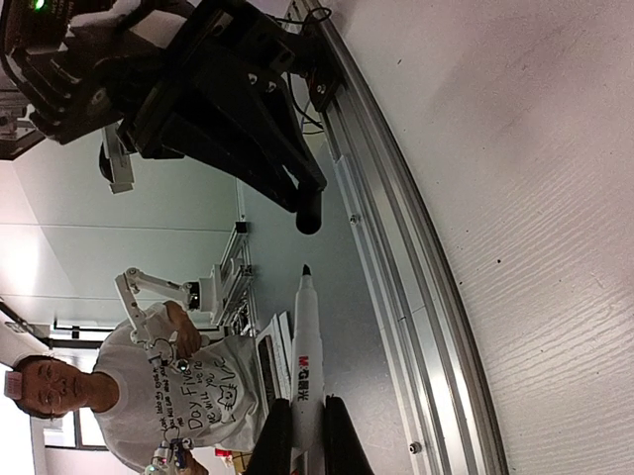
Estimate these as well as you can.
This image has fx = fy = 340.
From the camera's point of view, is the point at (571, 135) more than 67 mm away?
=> Yes
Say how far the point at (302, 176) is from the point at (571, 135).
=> ~171 mm
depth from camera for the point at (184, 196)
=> ~1533 mm
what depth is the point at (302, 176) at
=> ~160 mm
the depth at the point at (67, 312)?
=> ~2606 mm
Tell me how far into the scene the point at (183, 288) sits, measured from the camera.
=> ~984 mm
